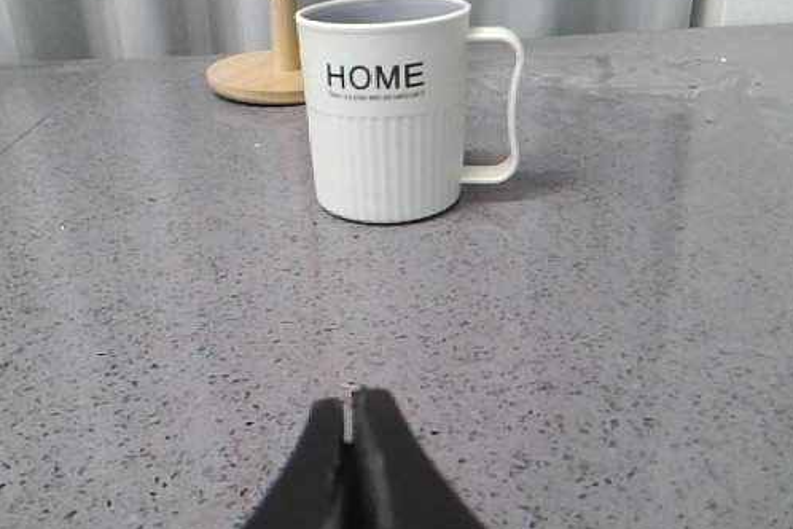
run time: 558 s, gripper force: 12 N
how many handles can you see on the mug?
just one
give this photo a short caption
white mug on a speckled grey surface
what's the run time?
558 s
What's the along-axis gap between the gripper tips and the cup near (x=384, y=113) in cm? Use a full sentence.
The forward distance from the fingertips along the tool axis to the cup near (x=384, y=113) is 26.0 cm.
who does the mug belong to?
can't tell from the photo
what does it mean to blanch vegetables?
boil briefly, then cool in ice water
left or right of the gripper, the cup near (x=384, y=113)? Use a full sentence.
The lateral correction needed for the cup near (x=384, y=113) is to the right.
